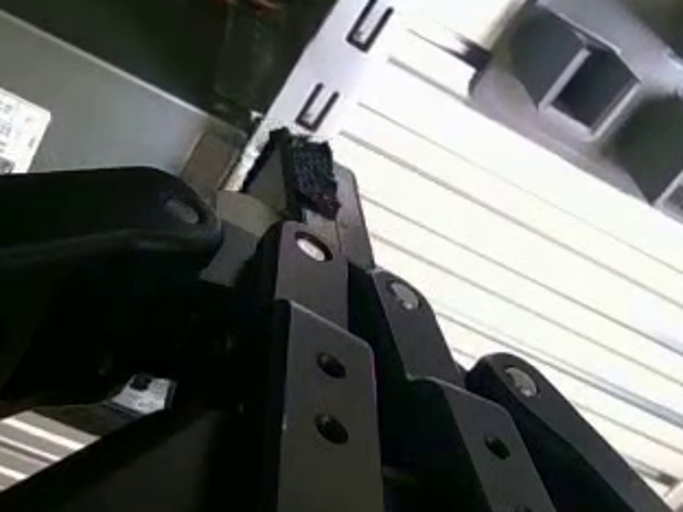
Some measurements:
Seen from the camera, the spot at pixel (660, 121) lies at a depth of 37.9 centimetres.
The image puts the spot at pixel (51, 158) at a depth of 21.3 centimetres.
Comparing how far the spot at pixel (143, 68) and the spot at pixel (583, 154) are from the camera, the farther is the spot at pixel (583, 154).
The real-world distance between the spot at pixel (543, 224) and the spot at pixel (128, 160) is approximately 25.5 centimetres.
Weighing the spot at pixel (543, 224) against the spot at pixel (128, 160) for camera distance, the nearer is the spot at pixel (128, 160).
